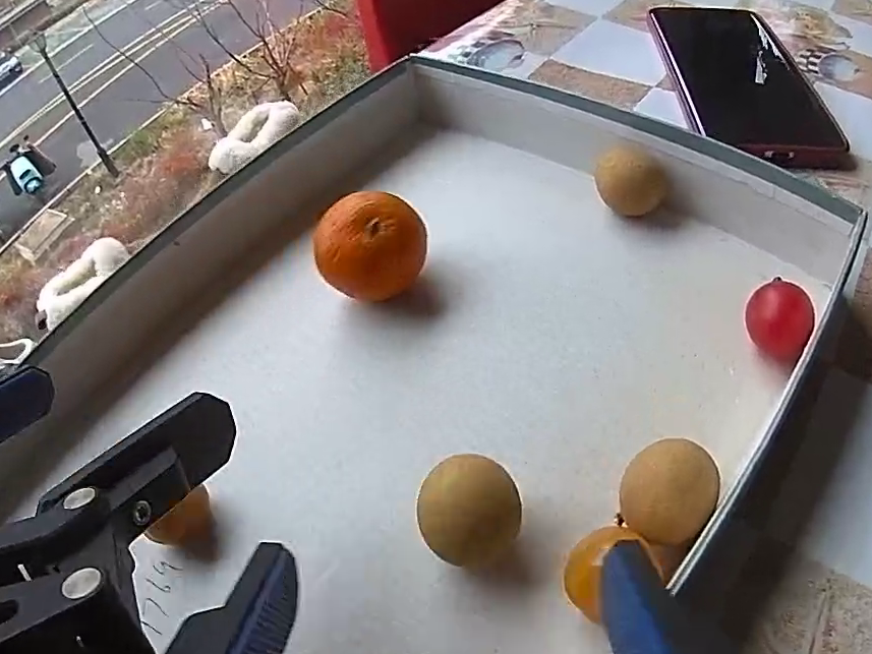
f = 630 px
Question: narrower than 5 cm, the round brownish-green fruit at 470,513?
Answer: Yes

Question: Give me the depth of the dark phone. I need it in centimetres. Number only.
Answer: 25.4

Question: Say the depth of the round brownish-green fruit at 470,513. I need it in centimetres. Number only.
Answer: 14.2

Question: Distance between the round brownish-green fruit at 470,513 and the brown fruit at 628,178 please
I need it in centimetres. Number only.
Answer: 13.7

